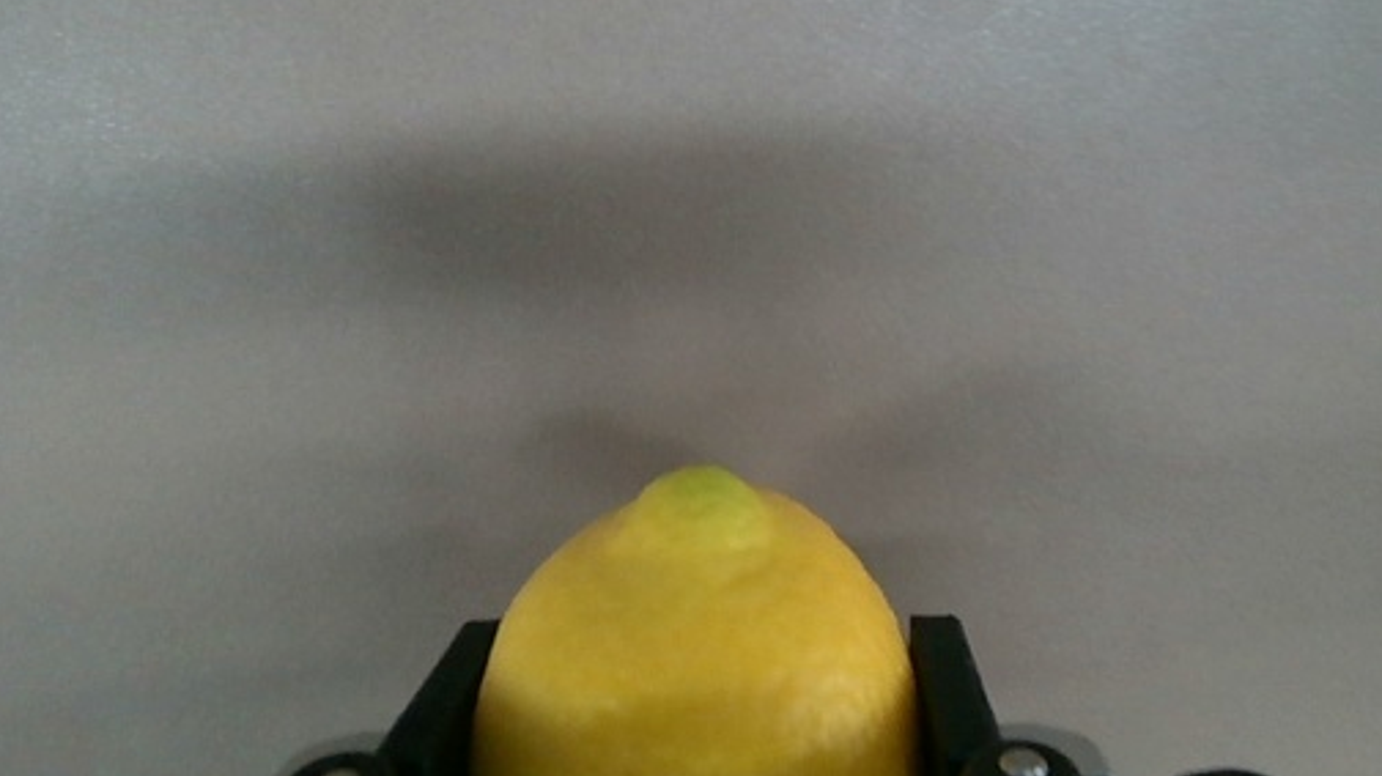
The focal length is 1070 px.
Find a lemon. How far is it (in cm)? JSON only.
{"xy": [697, 725], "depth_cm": 11.2}
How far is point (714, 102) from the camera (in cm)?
18.3
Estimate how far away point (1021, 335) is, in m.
0.19
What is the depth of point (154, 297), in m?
0.19
